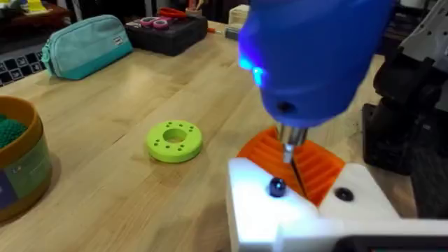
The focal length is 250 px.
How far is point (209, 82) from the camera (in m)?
0.62
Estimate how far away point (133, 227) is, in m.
0.30
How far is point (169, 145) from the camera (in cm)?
39.4
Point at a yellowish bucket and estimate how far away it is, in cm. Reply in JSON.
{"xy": [20, 168], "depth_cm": 27.8}
